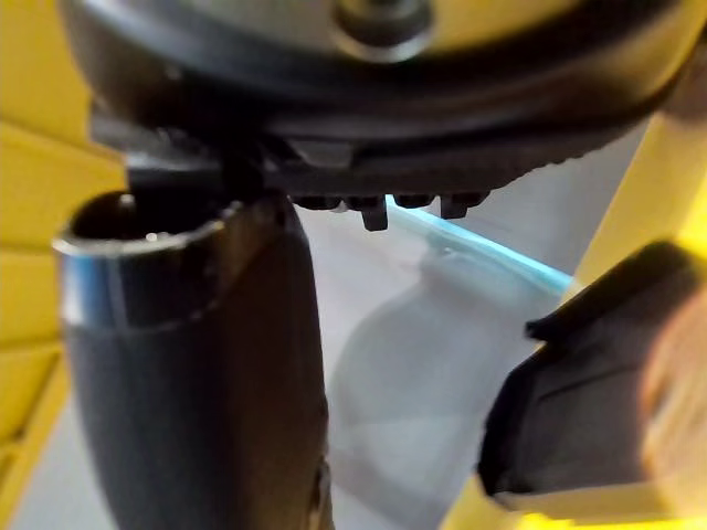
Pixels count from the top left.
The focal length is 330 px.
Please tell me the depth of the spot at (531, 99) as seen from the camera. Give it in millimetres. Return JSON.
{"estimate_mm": 42}
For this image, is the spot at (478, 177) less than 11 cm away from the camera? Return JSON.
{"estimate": true}
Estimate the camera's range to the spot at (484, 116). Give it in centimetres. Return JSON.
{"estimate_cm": 4.4}
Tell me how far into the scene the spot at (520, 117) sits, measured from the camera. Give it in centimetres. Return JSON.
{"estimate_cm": 4.4}
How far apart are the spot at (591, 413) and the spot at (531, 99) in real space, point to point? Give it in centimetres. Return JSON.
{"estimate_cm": 20.9}
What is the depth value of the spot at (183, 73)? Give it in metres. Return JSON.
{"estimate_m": 0.040}
